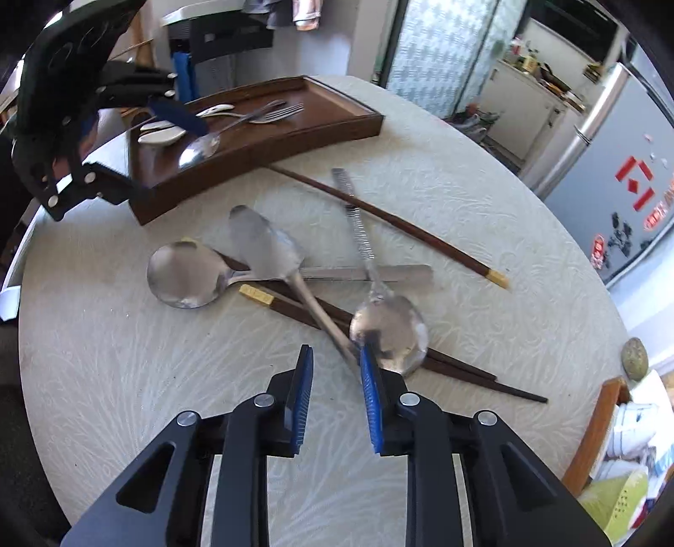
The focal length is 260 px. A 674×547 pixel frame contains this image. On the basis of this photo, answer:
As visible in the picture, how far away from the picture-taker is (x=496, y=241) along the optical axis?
21.5 cm

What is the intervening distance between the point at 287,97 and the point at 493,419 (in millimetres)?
393

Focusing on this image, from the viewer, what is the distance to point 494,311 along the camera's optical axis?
0.578ft

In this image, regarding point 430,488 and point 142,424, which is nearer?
point 430,488

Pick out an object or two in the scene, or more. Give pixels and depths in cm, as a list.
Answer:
- white ceramic spoon (162, 136): 19.3 cm
- brown wooden tray (294, 130): 21.0 cm
- cake server (265, 248): 16.9 cm

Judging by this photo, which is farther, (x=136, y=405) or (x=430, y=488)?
(x=136, y=405)

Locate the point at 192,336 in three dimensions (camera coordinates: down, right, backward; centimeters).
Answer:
(3.2, -8.8, -14.0)

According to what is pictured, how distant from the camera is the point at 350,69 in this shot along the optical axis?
0.573m

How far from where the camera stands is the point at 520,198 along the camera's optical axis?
0.268m

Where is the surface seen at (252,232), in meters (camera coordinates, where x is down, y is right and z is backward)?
(-0.037, -0.061, -0.177)

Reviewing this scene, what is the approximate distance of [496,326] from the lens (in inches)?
6.71

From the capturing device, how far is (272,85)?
0.931 feet

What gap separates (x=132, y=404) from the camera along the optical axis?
11.1cm

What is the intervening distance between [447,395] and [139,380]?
0.195 metres

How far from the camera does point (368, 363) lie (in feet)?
0.340

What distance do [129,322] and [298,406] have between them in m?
0.142

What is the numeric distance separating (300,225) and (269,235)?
2.7 centimetres

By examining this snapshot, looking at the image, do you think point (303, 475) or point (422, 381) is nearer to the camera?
point (303, 475)
